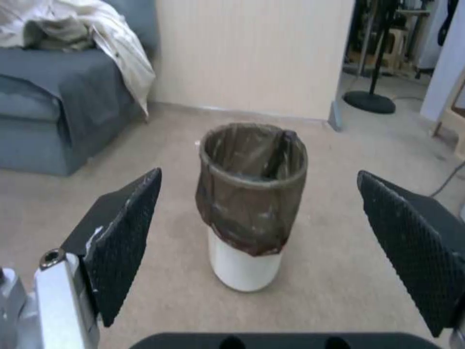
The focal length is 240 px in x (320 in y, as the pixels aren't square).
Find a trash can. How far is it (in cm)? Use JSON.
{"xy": [254, 187], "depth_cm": 43.5}
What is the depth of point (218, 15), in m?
1.308
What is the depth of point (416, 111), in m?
1.885
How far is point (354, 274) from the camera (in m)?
0.623
